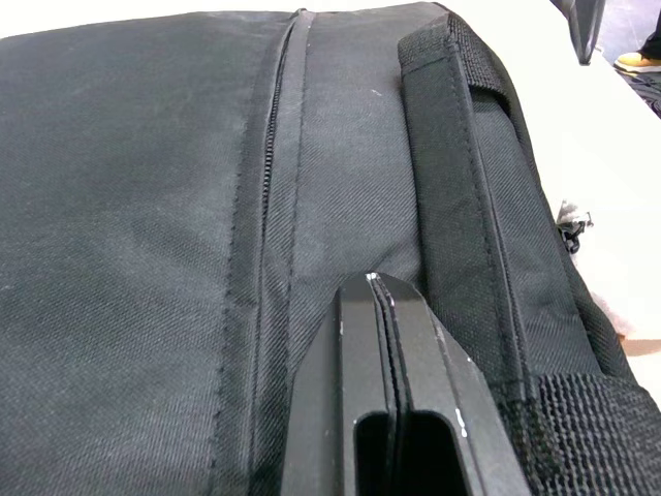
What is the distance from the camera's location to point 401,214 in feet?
0.379

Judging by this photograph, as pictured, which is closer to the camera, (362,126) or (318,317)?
(318,317)

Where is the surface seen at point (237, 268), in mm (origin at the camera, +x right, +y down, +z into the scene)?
(-23, 5, 102)

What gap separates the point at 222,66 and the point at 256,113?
4.8cm

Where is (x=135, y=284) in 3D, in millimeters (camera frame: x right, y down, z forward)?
(-47, 9, 99)

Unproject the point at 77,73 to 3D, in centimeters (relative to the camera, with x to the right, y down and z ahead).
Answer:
(-11.5, -7.8, 18.4)

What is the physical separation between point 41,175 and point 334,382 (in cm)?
13.0

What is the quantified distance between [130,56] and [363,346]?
19.0 cm

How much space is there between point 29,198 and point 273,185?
0.079m

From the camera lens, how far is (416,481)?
6.2cm

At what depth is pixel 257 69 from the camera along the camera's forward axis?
0.166 metres

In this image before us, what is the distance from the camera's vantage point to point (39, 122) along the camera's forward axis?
16.1cm

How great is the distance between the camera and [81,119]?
0.159 metres

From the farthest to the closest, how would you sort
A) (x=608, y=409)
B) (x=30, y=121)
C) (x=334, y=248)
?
(x=30, y=121) → (x=334, y=248) → (x=608, y=409)

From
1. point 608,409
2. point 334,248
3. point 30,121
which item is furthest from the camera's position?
point 30,121

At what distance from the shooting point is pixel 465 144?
0.393 feet

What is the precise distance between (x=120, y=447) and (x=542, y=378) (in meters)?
0.081

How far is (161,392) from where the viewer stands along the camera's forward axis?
0.083 metres

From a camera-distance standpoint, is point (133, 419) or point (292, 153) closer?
point (133, 419)

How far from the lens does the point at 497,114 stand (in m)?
0.135

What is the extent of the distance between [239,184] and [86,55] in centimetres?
13.9

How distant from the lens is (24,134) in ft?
0.511

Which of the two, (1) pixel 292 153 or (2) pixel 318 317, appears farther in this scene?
(1) pixel 292 153
